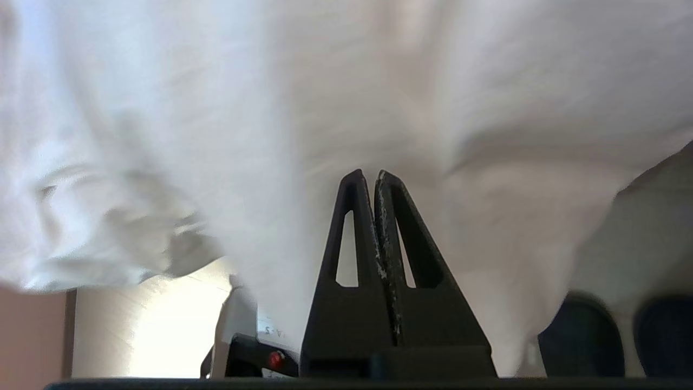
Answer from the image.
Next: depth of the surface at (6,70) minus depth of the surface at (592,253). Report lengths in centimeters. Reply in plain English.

Approximately -20.3 centimetres.

